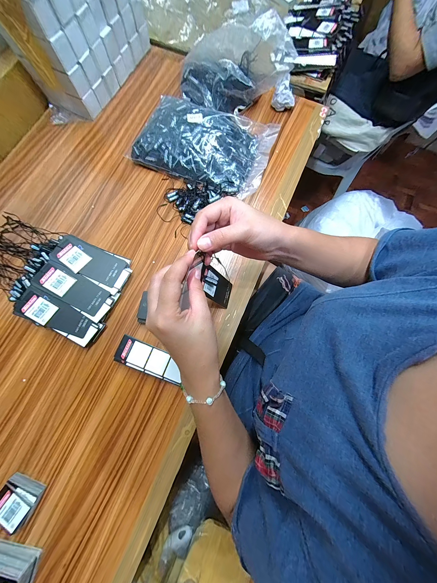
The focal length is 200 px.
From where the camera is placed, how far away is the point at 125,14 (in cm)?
45.3

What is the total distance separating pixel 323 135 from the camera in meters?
0.88

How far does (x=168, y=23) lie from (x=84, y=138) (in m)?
0.41

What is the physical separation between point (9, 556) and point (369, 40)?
6.630 feet

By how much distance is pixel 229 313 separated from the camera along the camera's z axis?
1.253ft

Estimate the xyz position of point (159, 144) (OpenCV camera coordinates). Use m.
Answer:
(-0.120, -0.301, 0.418)

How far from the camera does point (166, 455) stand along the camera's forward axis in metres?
0.33

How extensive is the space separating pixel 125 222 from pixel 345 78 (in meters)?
0.99

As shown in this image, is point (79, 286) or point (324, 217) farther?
point (324, 217)

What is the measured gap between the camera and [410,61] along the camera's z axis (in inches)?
23.63

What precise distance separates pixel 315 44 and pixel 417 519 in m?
0.86

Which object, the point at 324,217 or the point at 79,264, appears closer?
the point at 79,264

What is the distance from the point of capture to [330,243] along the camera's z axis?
0.28m

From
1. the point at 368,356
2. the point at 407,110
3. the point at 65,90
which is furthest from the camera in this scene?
the point at 407,110

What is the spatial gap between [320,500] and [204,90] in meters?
0.70

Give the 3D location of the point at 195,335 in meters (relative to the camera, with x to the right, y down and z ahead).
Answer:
(-0.022, 0.043, 0.199)

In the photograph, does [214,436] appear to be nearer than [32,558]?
Yes

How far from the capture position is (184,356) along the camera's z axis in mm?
206

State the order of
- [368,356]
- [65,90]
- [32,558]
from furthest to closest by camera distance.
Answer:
[65,90]
[32,558]
[368,356]

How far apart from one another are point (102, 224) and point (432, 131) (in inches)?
74.61

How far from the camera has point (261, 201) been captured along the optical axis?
17.48 inches

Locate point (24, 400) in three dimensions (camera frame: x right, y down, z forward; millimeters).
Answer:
(-366, 207, 387)

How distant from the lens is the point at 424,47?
0.58 m
